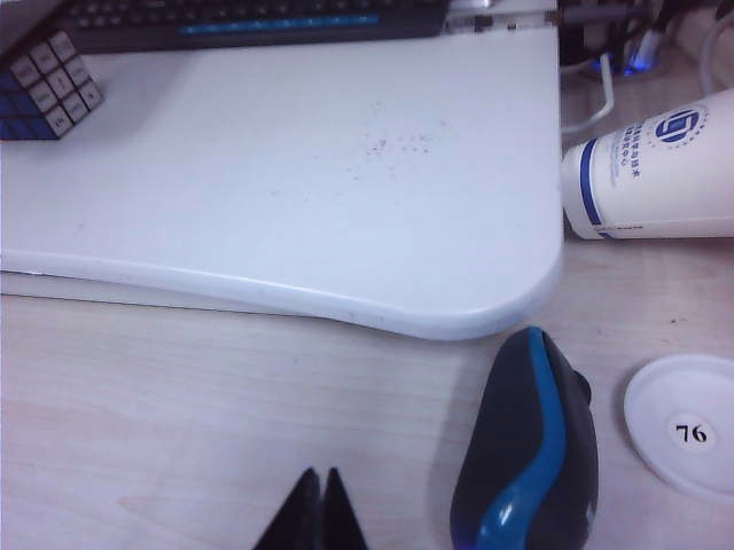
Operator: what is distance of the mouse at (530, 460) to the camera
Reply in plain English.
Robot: The mouse at (530, 460) sits about 165mm away.
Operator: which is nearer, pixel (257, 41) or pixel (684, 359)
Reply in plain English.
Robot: The nearer one is pixel (684, 359).
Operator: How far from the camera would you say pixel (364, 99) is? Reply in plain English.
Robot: That's 347mm.
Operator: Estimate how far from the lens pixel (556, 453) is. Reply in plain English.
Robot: 166mm or so.
